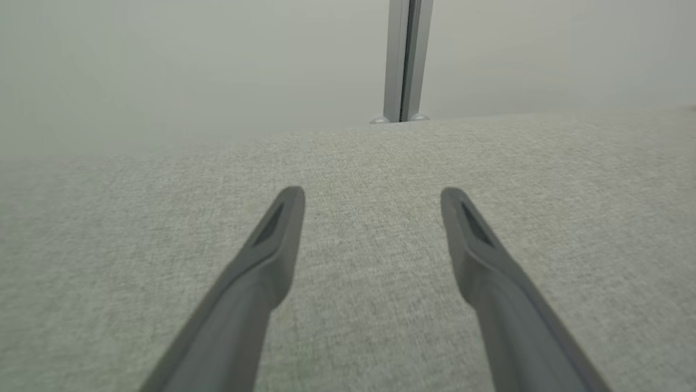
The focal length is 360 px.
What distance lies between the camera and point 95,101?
0.498 meters

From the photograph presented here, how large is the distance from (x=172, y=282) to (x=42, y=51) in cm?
49.3

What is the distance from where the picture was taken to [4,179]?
0.215 metres

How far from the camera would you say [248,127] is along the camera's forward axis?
0.552 meters

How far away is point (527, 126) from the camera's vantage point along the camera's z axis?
25.7 centimetres

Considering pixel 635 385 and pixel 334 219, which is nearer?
pixel 635 385

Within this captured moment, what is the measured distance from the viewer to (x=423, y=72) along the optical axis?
0.554 metres

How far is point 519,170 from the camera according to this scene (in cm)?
19.8

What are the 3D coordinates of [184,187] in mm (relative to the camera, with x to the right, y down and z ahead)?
(-86, -5, 196)

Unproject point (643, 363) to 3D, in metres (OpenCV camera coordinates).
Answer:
(0.090, 0.052, 0.101)

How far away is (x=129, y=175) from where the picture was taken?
0.212 metres

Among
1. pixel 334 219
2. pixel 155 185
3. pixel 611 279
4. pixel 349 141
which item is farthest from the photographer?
pixel 349 141

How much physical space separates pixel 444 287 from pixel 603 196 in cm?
11.2

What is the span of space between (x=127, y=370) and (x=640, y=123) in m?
0.347

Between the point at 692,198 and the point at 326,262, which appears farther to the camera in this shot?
the point at 692,198

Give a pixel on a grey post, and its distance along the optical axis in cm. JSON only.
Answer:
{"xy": [412, 23], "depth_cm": 51.7}

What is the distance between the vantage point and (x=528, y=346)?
6.0cm

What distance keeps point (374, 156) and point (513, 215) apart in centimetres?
9.0
